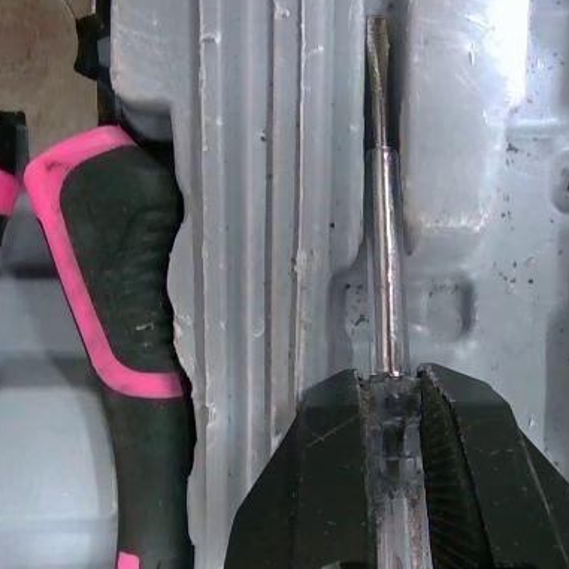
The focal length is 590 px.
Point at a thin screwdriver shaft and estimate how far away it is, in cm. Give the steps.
Position in the image: (384, 230)
Edge pixels: (375, 16), (390, 375)
Span in the image = √((390 - 375)² + (375 - 16)²) = 359 px
True span ≈ 6.1 cm
Depth = focal length × true span / span in the image = 590 × 6.1 / 359 = 10.0 cm
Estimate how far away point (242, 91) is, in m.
0.096
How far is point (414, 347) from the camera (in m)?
0.111
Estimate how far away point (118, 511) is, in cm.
10.6
